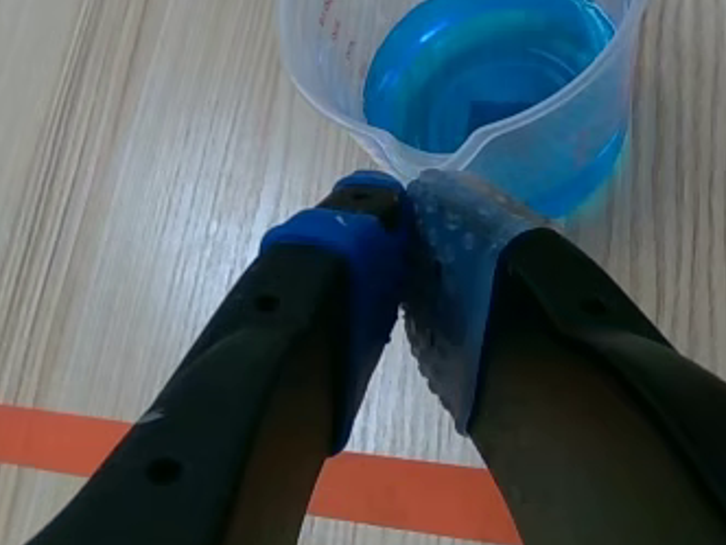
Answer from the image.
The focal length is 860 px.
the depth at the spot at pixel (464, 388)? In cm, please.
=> roughly 11.1 cm
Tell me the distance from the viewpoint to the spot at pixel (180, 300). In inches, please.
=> roughly 11.8 in
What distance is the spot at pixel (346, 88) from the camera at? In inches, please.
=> roughly 9.6 in
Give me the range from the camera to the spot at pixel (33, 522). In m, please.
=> roughly 0.289 m
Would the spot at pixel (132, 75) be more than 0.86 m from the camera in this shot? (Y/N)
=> N
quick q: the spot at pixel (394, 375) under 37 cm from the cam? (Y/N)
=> Y
